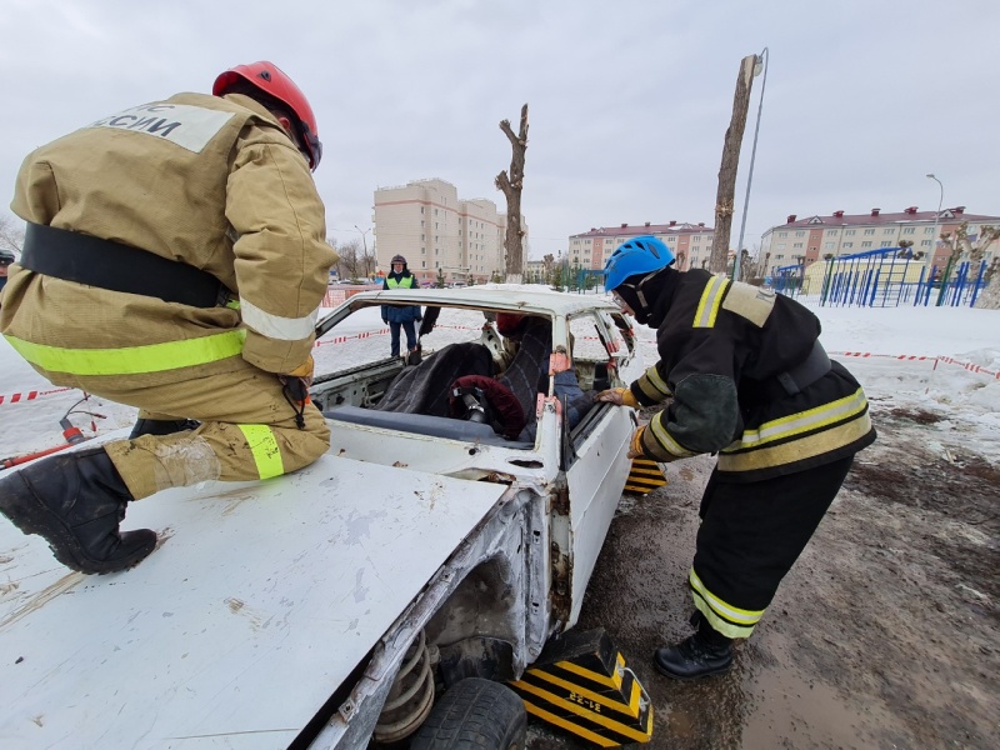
How far off is the rubber boot at 696,655 from whoever took this picture? Give it in metres. Its depth is about 1.78 metres.
Which one is closer to the lens, the black trousers at 755,540 or the tan trousers at 221,434, in this image? Closer: the tan trousers
